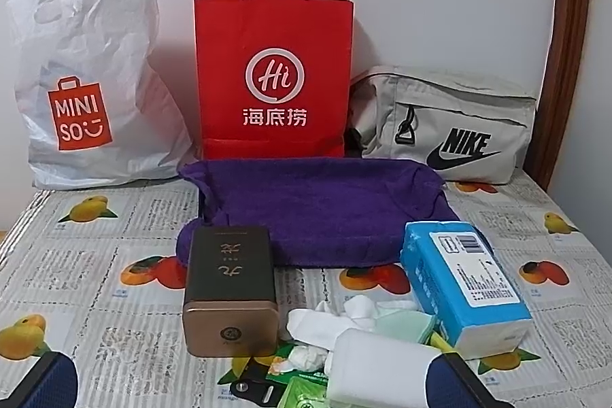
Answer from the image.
Prompt: Pushing the white bag at (97, 84) from its right side in the image, would it travel toward the middle or the edge of the photo?
Response: the edge

Prompt: When sorting by increasing size, is it an error if the white bag at (97, 84) comes earlier than the dark box at (231, 288)?
Response: yes

Prompt: Would a gripper starting at the left edge of the image have less or more risk of hitting the white bag at (97, 84) than one at the right edge?
Response: more

Prompt: At the same range, which of the white bag at (97, 84) or the dark box at (231, 288) would return fewer points to a depth camera?
Response: the dark box

